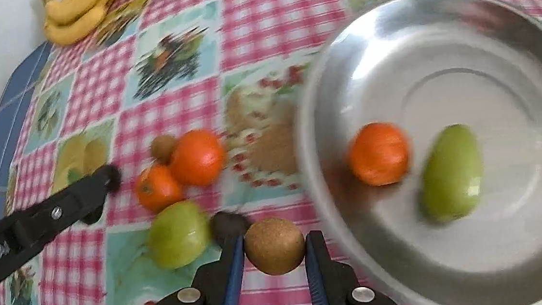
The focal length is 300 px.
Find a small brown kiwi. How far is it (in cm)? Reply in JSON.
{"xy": [273, 240], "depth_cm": 11.1}
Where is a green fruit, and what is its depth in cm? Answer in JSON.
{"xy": [453, 173], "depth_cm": 13.5}
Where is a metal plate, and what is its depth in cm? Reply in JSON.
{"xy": [426, 62], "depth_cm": 19.4}
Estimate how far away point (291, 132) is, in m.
0.211
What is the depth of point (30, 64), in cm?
49.9
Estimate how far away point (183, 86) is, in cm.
26.4
